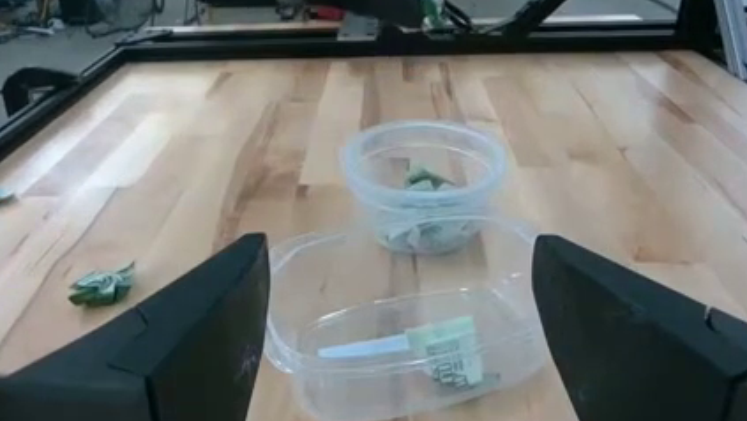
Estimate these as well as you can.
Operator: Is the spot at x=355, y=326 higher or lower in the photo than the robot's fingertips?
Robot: lower
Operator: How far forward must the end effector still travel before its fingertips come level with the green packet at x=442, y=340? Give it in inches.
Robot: about 5.4 in
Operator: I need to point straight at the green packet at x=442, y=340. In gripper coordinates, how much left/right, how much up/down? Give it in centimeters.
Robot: 3.4 cm to the right, 12.3 cm down
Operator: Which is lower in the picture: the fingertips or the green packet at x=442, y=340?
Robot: the green packet at x=442, y=340
